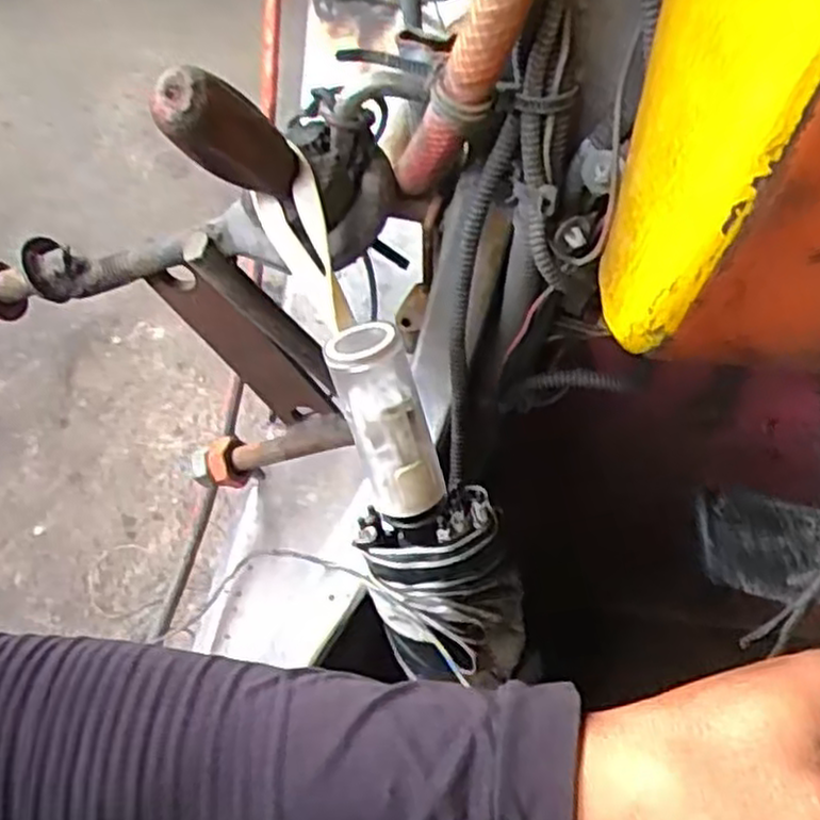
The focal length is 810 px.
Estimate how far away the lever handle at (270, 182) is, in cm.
31.2
